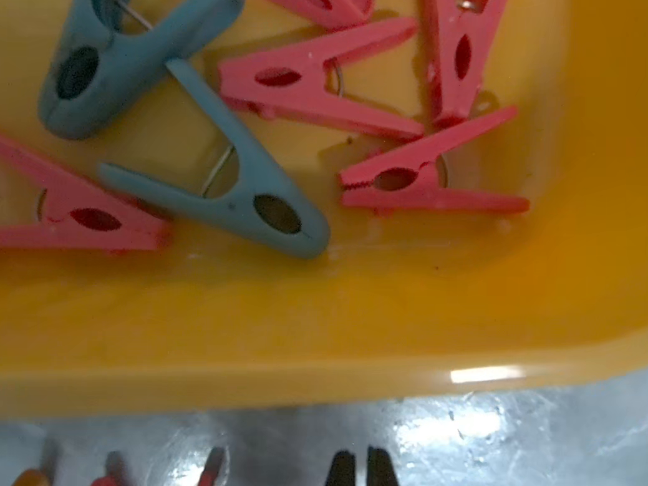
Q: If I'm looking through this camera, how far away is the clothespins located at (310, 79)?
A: Maybe 4 inches.
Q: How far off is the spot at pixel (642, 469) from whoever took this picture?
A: Depth: 5 inches.
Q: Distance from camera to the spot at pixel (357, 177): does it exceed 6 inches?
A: No.
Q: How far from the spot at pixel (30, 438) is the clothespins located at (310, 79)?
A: Somewhere around 5 inches.
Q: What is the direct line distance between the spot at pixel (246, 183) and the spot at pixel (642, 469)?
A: approx 6 inches
